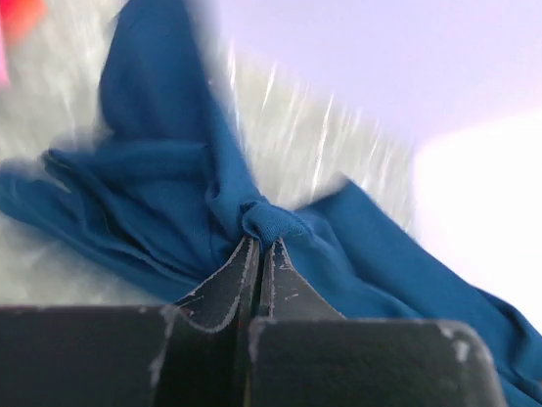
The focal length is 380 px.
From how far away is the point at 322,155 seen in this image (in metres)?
0.729

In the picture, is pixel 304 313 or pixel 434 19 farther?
pixel 434 19

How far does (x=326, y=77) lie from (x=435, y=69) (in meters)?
0.185

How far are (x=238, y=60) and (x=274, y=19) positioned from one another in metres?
0.105

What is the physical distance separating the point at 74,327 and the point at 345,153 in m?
0.778

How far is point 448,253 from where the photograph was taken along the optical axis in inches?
34.76

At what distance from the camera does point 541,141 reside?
0.782m

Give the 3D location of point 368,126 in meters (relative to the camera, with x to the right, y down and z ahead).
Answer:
(0.215, -0.170, 0.837)

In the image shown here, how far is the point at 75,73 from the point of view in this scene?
435 millimetres

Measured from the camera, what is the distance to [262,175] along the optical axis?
1.999ft

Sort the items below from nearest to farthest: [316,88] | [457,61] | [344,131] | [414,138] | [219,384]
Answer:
[219,384], [457,61], [316,88], [344,131], [414,138]

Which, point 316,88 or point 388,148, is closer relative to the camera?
point 316,88

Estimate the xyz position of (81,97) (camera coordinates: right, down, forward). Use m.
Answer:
(-0.215, -0.120, 0.435)

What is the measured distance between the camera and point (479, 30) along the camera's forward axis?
0.537 m

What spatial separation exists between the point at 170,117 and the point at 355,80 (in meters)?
0.542

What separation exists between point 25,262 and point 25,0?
280 mm

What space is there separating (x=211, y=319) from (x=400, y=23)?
0.569 m

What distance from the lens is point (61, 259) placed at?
39.3cm

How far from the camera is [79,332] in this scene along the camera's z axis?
0.033 m

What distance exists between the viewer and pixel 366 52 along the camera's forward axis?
1.937 feet

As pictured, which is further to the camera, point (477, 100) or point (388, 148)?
point (388, 148)

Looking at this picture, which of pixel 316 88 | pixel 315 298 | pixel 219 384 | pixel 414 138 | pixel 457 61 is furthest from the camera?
pixel 414 138

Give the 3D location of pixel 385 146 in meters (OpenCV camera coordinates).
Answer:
(0.277, -0.138, 0.911)
